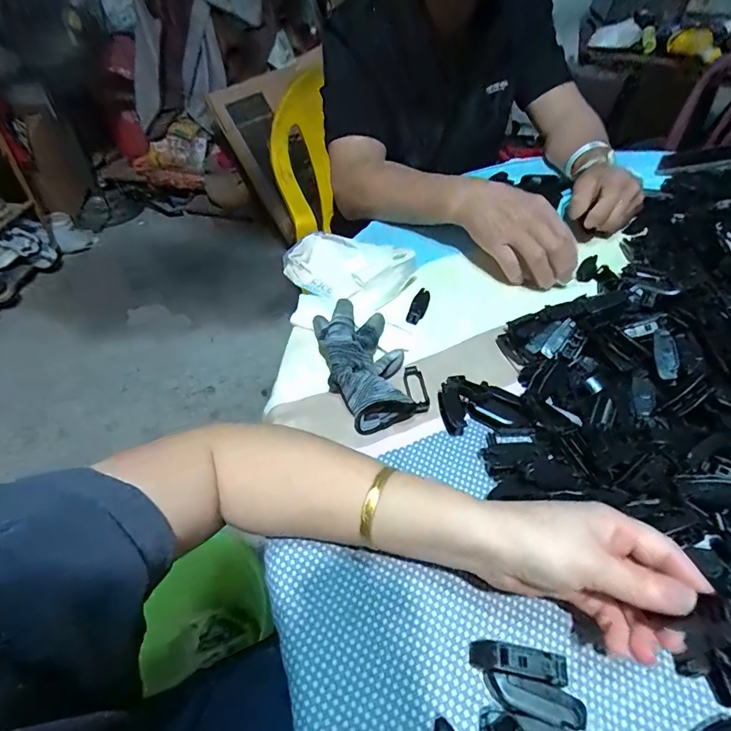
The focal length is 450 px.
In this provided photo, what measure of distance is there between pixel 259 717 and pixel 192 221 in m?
2.541

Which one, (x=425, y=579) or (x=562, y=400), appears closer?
(x=425, y=579)

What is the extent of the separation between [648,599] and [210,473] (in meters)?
0.282

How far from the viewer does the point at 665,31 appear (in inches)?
63.29

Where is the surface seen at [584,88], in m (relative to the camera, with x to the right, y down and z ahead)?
(0.874, -1.106, 1.784)

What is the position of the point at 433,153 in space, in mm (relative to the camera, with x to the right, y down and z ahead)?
(137, -429, 905)

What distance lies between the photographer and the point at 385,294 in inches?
20.62

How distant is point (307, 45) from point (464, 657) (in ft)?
8.541

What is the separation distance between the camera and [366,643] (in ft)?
0.948

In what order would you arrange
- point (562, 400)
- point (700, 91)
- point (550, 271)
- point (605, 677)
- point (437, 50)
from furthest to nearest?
point (700, 91)
point (437, 50)
point (550, 271)
point (562, 400)
point (605, 677)

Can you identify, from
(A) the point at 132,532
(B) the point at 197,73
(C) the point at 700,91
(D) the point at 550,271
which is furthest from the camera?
(B) the point at 197,73

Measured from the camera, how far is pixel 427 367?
44.5 centimetres

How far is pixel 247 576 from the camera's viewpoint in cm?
91.2

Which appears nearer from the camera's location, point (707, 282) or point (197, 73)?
point (707, 282)

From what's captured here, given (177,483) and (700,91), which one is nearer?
(177,483)

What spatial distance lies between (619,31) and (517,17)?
1.232 metres

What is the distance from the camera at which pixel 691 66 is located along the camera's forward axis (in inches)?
67.73

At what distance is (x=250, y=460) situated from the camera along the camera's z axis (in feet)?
1.086

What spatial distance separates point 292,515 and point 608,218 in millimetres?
565

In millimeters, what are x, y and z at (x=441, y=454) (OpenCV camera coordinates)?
(66, 77, 386)

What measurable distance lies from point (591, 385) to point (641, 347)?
0.069m

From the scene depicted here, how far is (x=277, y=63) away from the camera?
2257 mm

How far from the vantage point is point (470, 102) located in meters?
0.856
